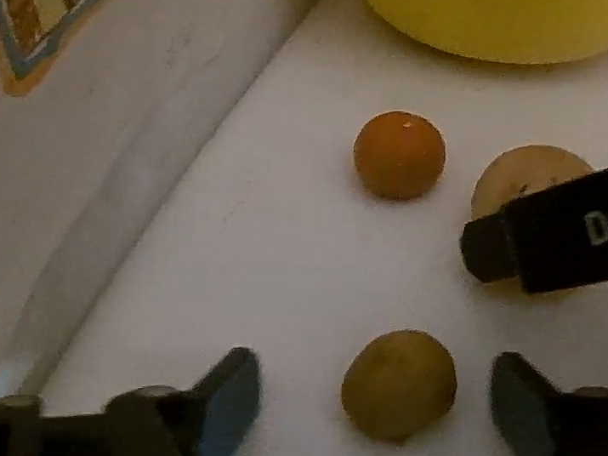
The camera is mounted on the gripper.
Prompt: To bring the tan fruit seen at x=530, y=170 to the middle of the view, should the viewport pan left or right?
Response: Right

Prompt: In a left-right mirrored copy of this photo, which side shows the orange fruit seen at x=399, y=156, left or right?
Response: Left

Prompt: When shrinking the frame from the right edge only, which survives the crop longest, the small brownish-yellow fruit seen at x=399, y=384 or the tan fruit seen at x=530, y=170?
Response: The small brownish-yellow fruit

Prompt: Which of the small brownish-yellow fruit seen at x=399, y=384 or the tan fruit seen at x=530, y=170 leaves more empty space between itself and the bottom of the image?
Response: The tan fruit

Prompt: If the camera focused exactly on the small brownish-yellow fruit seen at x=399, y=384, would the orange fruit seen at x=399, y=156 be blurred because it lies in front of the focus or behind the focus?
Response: Behind the focus

